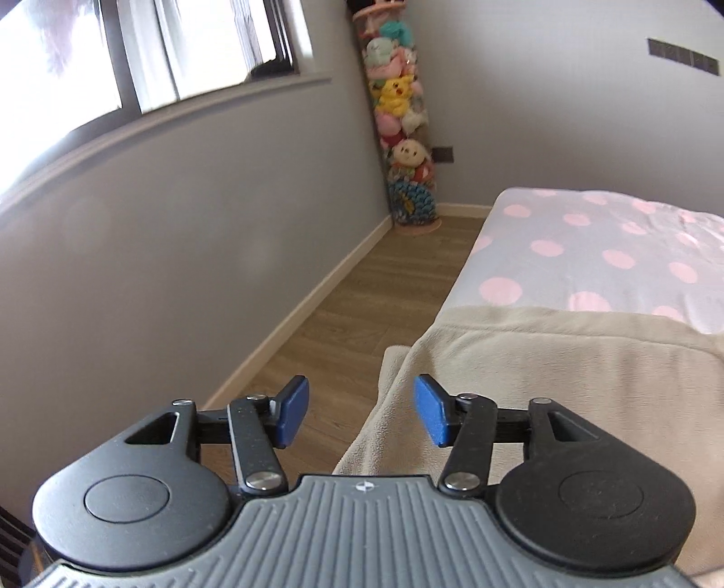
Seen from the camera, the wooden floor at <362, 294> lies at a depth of 141 cm.
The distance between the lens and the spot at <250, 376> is 114 cm.
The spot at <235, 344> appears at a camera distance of 109 cm.
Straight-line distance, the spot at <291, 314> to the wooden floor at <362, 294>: 31 cm.
